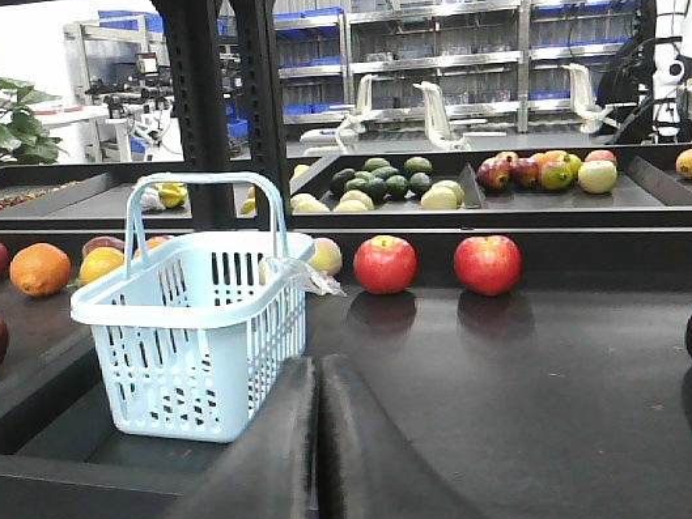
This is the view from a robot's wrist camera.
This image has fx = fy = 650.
Query: Let me know how far beyond the point at x=71, y=286 the point at x=389, y=209 sits along the viewing direction. Give it in centimeters. Leave out the unit.
Result: 37.7
Query: For the point at x=287, y=507 and the point at x=662, y=383, which is farther from the camera?
Result: point at x=662, y=383
Query: i need the depth for the point at x=446, y=229
Give it in centimeters. Leave out the unit.
Result: 110.6
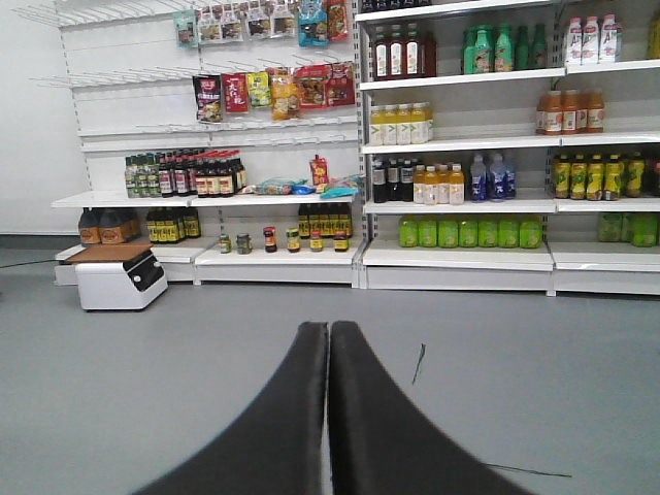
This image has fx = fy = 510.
Query: For the point at x=471, y=230 and the point at x=553, y=360, which is farther from the camera?
Result: point at x=471, y=230
Query: i need the depth for the point at x=129, y=174
Give it in centimeters. Leave out the unit.
Result: 291.0
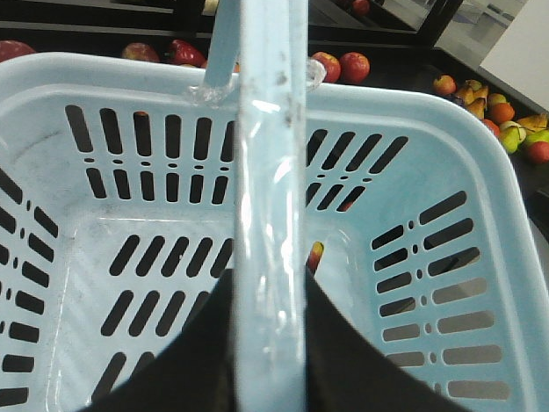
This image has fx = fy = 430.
Query: For the point at x=402, y=310 and the point at x=52, y=130, which is farther from the camera?
Result: point at x=402, y=310
Query: i need the depth for the point at x=514, y=328
Give it in centimeters. Leave out the unit.
Result: 21.2
